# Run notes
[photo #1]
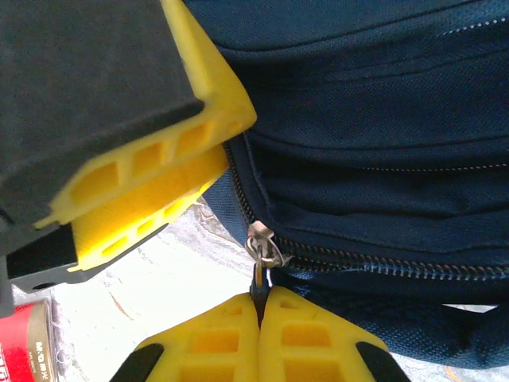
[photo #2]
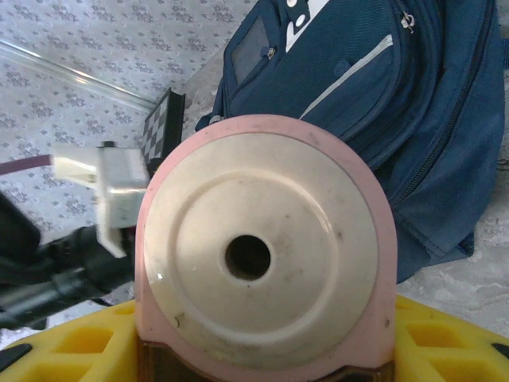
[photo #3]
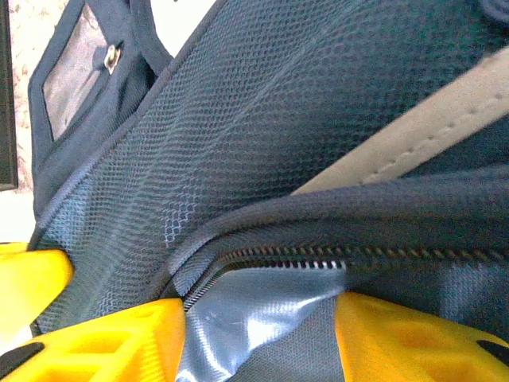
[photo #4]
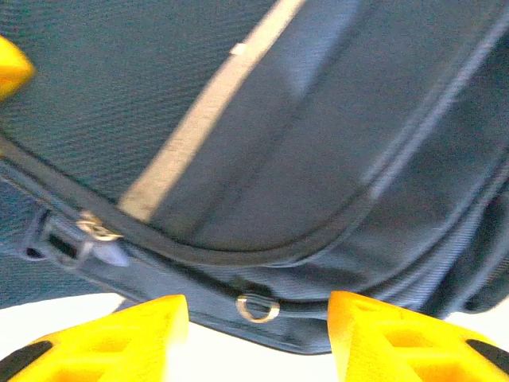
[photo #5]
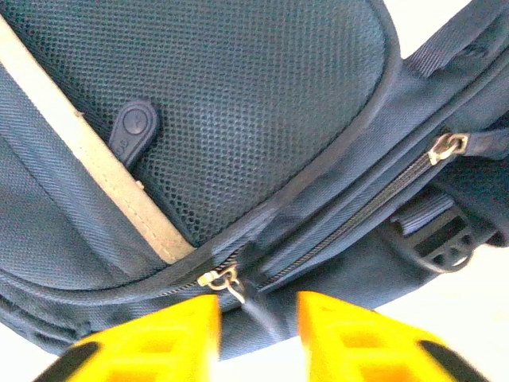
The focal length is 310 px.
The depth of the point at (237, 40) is 4.2 inches.
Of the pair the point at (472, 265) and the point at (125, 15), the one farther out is the point at (472, 265).
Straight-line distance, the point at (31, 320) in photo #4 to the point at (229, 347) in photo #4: 5.8 inches.
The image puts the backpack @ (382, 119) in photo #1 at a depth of 4.0 inches.
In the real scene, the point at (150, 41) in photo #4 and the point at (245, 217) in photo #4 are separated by 2.7 inches, point to point.
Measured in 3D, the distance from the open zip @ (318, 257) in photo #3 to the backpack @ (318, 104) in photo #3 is 1.5 inches.
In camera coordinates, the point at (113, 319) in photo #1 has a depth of 8.0 inches.
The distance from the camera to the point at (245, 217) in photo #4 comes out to 4.1 inches.
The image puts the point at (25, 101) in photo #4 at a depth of 4.3 inches.
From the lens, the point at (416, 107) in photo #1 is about 3.8 inches away.
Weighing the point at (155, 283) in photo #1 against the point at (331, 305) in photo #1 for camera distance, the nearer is the point at (331, 305) in photo #1.
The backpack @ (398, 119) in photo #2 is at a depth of 8.3 inches.
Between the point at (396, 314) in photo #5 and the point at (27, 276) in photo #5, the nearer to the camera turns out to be the point at (27, 276) in photo #5.
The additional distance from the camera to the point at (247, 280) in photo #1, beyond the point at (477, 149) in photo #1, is 3.1 inches.
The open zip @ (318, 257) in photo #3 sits 2.8 inches from the camera.
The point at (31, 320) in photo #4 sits 8.8 inches from the camera.
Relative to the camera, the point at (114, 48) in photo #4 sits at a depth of 4.2 inches.
